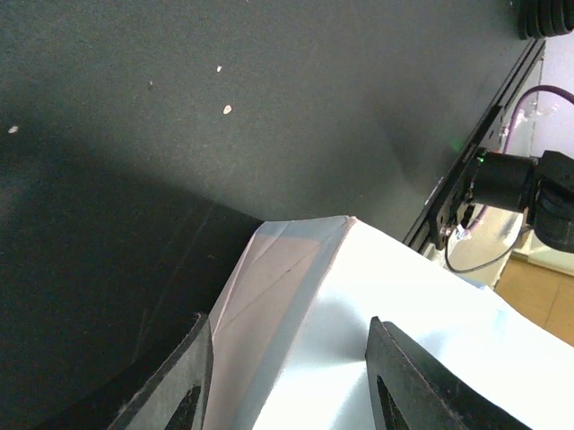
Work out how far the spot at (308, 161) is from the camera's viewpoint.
20.8 cm
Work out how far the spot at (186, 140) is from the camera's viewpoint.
14.7 cm
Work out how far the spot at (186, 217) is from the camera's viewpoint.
15.7 cm
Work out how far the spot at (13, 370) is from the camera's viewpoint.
12.2 cm
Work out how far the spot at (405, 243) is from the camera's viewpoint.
35.0 cm
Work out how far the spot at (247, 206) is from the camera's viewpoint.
18.3 cm
